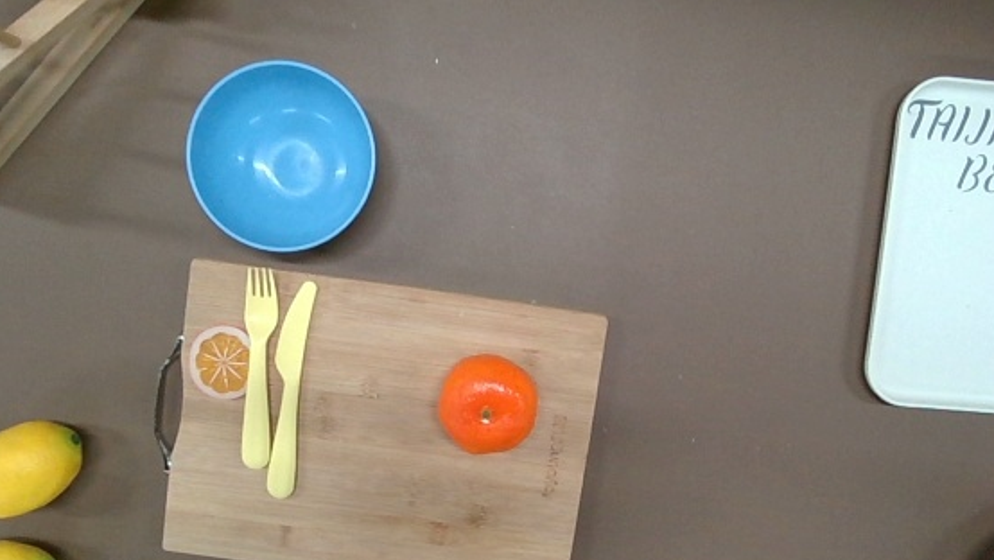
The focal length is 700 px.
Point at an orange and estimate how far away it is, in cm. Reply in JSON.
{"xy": [488, 402], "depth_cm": 49.9}
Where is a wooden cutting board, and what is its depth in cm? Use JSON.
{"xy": [388, 503], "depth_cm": 56.2}
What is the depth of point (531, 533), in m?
0.567
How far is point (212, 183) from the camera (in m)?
0.513
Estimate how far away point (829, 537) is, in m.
0.587
